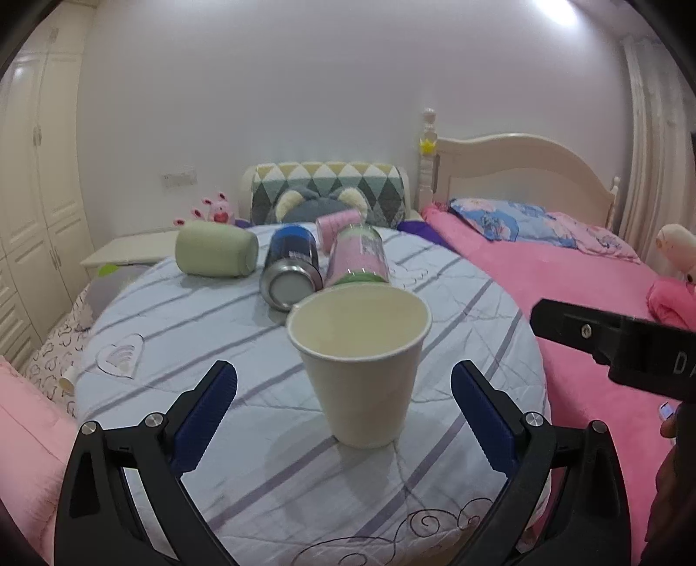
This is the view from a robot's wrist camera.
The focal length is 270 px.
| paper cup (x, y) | x=361, y=370 |
